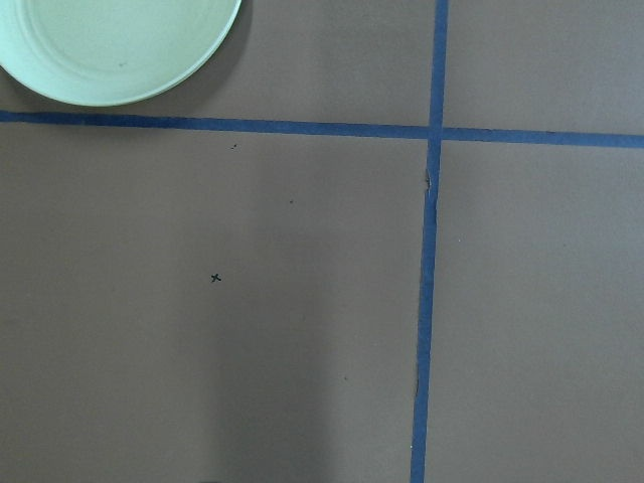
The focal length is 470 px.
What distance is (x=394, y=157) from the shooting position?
36.9 centimetres

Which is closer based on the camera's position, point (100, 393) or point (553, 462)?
point (553, 462)

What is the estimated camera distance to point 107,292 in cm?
37.8

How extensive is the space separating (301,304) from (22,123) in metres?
0.28

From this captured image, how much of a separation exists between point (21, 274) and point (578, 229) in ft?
1.46

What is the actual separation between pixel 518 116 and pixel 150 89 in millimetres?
290

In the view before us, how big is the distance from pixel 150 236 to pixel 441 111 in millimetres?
254

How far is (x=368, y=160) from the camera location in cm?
37.0

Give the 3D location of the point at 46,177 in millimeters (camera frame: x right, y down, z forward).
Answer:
(-230, -52, 387)

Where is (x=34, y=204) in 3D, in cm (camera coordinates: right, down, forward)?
(-24.0, -2.9, 38.6)

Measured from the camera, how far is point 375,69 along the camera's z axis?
374 millimetres

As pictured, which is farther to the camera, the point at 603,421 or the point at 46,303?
the point at 46,303

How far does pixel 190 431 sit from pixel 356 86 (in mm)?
304

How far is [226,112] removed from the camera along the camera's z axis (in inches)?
14.93

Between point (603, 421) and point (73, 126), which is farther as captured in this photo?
point (73, 126)

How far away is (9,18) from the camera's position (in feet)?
1.25

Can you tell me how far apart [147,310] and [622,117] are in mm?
403

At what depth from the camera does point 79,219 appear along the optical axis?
383 millimetres

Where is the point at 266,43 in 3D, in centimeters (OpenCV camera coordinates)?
(-4.7, -16.0, 38.0)

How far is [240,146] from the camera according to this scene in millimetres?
377

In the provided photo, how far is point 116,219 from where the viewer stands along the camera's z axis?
381 millimetres
